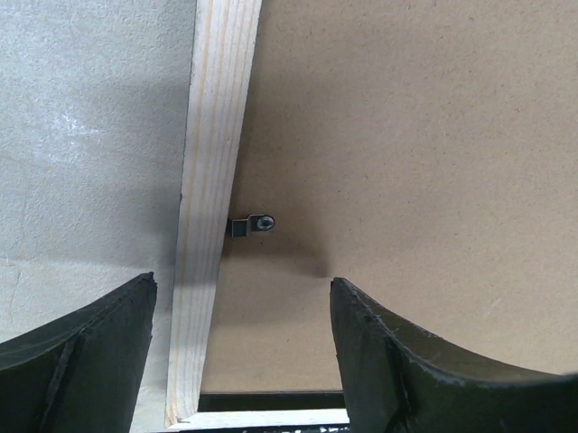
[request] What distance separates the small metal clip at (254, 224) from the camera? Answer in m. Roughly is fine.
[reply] Approximately 0.15 m.
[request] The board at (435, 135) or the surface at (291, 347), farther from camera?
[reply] The surface at (291, 347) is further away.
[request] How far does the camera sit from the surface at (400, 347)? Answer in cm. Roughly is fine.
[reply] It's 8 cm away.
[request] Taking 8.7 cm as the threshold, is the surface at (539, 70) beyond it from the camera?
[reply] yes
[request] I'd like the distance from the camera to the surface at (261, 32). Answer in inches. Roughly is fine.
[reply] Maybe 4 in.
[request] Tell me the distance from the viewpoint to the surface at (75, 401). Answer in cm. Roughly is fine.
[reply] 8 cm or so.
